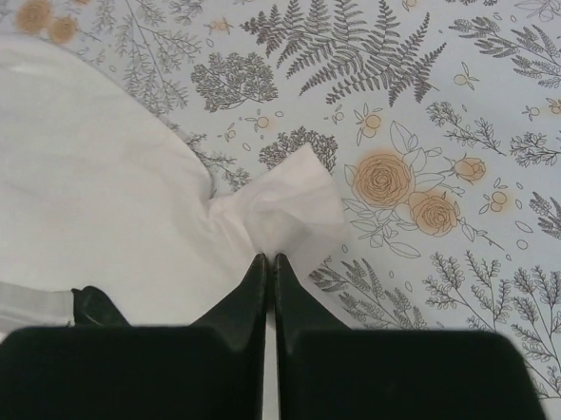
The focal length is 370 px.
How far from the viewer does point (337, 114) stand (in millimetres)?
274

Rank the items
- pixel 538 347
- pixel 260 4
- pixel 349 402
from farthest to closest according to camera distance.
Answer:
1. pixel 260 4
2. pixel 538 347
3. pixel 349 402

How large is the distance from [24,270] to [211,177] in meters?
0.173

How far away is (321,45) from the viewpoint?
288mm

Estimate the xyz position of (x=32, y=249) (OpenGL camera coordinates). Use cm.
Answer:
(-20.3, -3.2, -29.9)

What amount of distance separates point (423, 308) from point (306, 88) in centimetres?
17.6

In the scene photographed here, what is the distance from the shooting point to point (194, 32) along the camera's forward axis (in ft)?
1.025

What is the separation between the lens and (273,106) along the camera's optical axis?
0.285 meters

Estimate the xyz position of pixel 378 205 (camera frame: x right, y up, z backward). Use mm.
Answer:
(67, 3, -255)

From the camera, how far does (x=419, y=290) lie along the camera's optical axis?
0.240 m

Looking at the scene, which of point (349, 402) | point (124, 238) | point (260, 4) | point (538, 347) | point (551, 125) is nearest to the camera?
point (349, 402)

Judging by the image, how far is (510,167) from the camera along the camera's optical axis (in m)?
0.245

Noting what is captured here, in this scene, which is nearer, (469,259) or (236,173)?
(469,259)

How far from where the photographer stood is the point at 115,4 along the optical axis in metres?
0.335

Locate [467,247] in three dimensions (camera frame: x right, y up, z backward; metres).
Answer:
(0.120, -0.024, -0.240)

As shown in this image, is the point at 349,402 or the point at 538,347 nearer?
the point at 349,402

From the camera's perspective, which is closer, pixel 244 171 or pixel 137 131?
pixel 244 171

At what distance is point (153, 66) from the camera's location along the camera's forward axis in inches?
12.33

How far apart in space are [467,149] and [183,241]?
21.0 cm

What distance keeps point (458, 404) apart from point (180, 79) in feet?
1.040

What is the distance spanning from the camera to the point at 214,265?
268 mm

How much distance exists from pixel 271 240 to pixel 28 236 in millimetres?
250

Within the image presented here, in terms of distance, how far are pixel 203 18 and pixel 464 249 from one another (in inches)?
10.68
